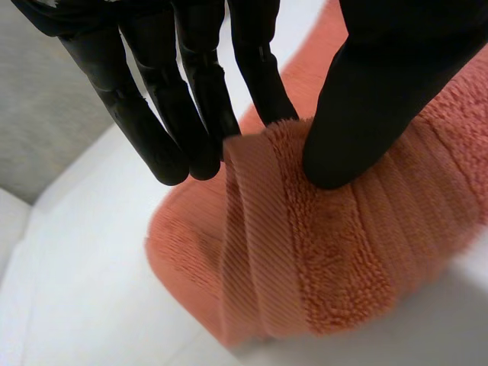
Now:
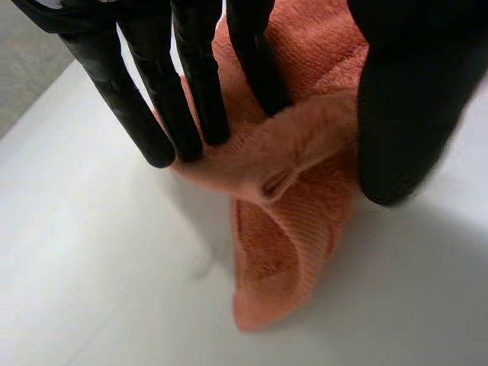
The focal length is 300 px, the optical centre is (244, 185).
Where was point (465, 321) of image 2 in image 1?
out of view
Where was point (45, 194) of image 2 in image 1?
[111, 221]
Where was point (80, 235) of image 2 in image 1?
[142, 270]
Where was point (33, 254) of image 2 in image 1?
[95, 280]
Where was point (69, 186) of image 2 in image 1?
[135, 217]
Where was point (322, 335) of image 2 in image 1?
out of view
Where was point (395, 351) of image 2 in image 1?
out of view
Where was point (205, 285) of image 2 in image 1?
[271, 351]
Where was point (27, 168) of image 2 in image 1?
[96, 192]
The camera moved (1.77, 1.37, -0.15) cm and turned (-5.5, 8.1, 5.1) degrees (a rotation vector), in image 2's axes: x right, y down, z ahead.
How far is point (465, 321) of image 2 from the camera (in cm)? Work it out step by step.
Same point in image 1: out of view, so can't triangulate
Estimated depth: about 9.3 cm
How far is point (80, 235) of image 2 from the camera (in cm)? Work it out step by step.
Same point in image 1: (142, 270)
Lens distortion: small
Without the rotation = (142, 270) rotated by (5.5, -8.1, -5.1) degrees = (102, 254)
Parallax in x = 102 - 80 = 22 px
Pixels from centre = 102 - 244 = -142 px
Depth = (focal length * move right - pixels from centre * move ahead) / parallax = (300 * 1.77 - (-142) * (-0.15)) / 22 = (531 - 21.3) / 22 = 509.7 / 22 = 23.2 cm
